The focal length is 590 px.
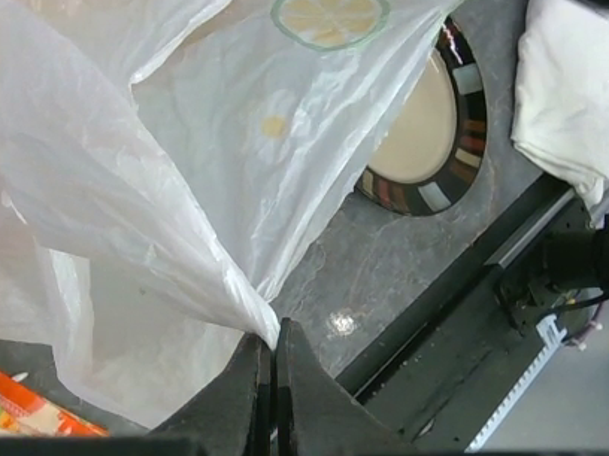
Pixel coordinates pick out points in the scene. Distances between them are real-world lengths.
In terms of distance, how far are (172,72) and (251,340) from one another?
9.51 inches

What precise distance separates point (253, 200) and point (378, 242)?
263 millimetres

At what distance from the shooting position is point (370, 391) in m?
0.504

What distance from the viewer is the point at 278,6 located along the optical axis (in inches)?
12.46

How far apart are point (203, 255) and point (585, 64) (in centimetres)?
69.9

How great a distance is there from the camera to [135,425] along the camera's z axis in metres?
0.378

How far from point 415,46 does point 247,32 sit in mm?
89

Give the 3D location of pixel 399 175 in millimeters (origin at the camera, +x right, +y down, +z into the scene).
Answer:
(85, -47, 536)

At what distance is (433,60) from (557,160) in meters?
0.209

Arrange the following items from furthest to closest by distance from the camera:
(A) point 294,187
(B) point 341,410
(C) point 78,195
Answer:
(A) point 294,187 → (C) point 78,195 → (B) point 341,410

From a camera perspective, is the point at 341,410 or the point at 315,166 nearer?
the point at 341,410

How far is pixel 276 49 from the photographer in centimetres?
31.2

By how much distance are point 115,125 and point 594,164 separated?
0.682 metres

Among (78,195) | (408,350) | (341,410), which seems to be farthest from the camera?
(408,350)

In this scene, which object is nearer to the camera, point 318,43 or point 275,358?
point 275,358

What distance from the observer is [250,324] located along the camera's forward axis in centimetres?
13.2

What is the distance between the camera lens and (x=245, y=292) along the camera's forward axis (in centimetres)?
13.2

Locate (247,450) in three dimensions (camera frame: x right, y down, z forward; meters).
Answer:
(-0.007, 0.027, 0.070)

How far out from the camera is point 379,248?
20.83 inches

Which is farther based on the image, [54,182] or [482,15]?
[482,15]

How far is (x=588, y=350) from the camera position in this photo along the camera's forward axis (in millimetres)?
698

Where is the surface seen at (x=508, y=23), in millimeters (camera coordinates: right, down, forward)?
(233, -235, 690)

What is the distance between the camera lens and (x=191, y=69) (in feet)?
1.072
